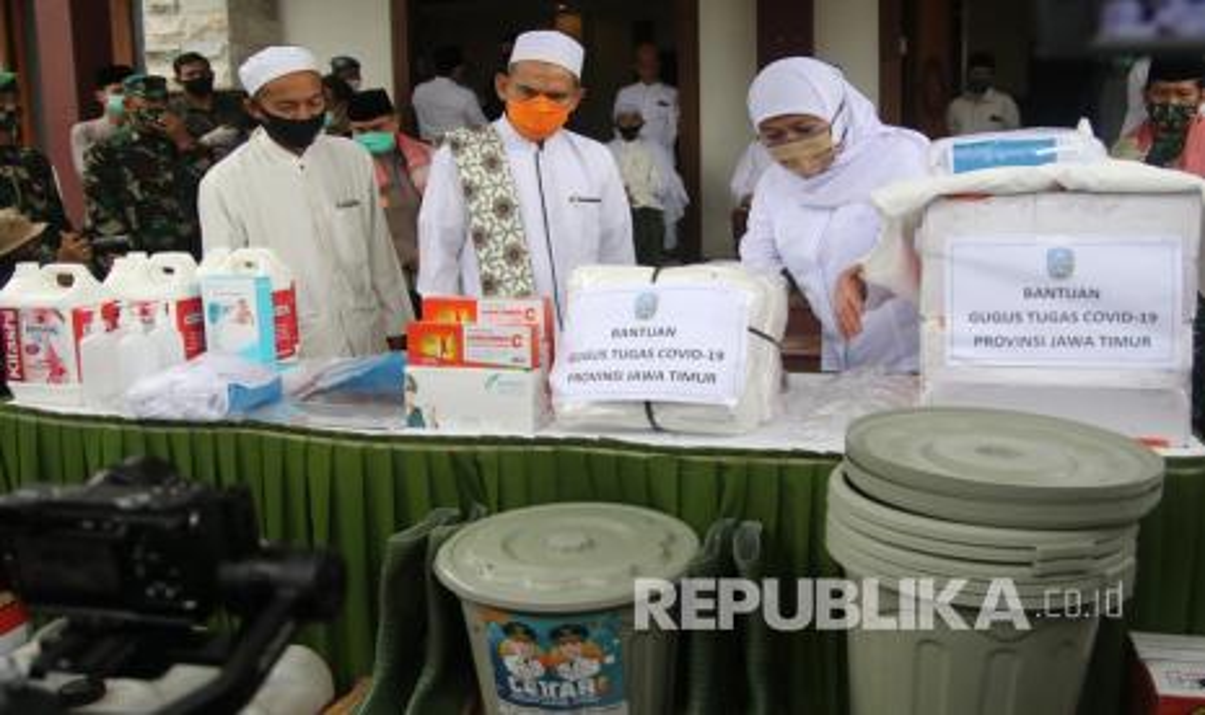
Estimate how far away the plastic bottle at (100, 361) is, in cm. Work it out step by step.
Opposite edges: (99, 313), (100, 408)
True span ≈ 18.8 cm
Span in the image = √((100 - 99)² + (408 - 313)²) = 95 px
Focal length ≈ 1160 px
Depth = focal length · true span / span in the image = 1160 · 18.8 / 95 = 229.6 cm
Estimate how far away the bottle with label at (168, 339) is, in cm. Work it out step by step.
Opposite edges: (157, 302), (174, 365)
True span ≈ 13.1 cm
Span in the image = √((174 - 157)² + (365 - 302)²) = 65 px
Depth = focal length · true span / span in the image = 1160 · 13.1 / 65 = 233.8 cm
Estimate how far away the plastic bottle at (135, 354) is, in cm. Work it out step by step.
Opposite edges: (125, 306), (129, 389)
True span ≈ 16.3 cm
Span in the image = √((129 - 125)² + (389 - 306)²) = 83 px
Depth = focal length · true span / span in the image = 1160 · 16.3 / 83 = 227.8 cm
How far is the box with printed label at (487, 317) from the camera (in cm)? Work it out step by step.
Opposite edges: (420, 320), (554, 322)
True span ≈ 24.6 cm
Span in the image = √((554 - 420)² + (322 - 320)²) = 134 px
Depth = focal length · true span / span in the image = 1160 · 24.6 / 134 = 213.0 cm
